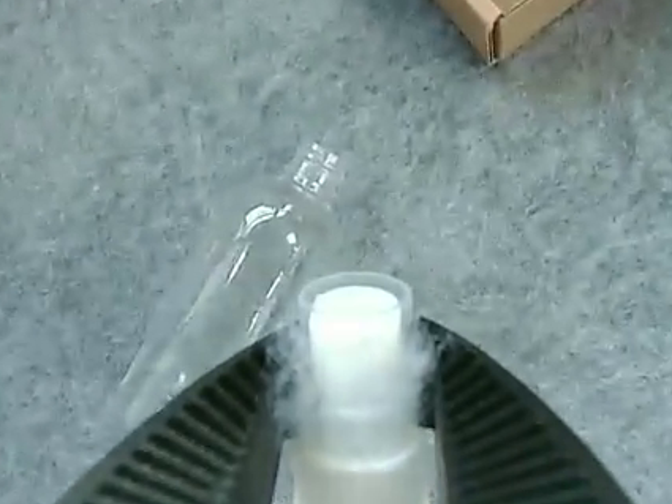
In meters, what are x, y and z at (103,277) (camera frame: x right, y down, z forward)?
(-0.090, 0.010, 0.276)

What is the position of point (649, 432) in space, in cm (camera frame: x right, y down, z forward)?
(10.2, 5.9, 23.5)

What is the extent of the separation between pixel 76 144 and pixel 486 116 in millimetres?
157

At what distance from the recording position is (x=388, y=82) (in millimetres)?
254

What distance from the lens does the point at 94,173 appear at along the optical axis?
277 mm

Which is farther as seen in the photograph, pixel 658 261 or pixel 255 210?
pixel 255 210

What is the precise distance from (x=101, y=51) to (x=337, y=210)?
0.113m

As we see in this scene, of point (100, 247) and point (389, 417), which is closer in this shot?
point (389, 417)

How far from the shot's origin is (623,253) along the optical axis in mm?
237

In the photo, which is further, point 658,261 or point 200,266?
point 200,266

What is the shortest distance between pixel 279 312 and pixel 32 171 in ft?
0.378

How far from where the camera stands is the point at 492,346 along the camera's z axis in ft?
0.806

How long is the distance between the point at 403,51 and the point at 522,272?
8.8 centimetres

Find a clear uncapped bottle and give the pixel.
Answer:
(231, 300)

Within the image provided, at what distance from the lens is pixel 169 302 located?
0.270 meters

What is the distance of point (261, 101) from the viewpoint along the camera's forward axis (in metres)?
0.263

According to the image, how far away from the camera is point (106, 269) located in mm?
275

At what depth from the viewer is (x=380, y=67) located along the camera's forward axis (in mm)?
255
